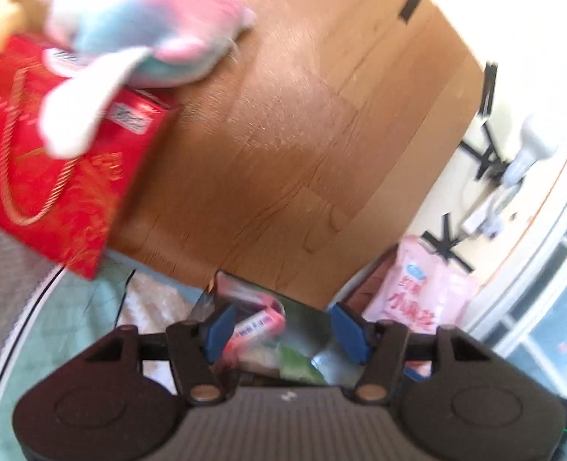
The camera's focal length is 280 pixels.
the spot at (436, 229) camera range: 18.3 in
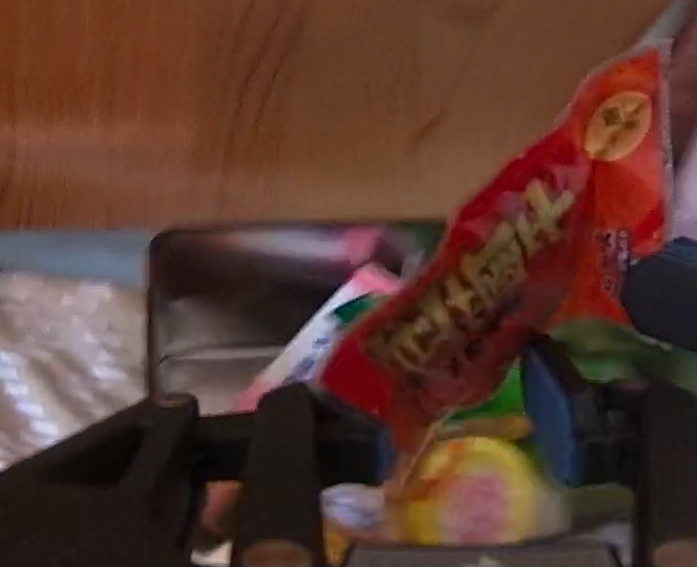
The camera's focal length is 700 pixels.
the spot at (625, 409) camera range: 4.0 in
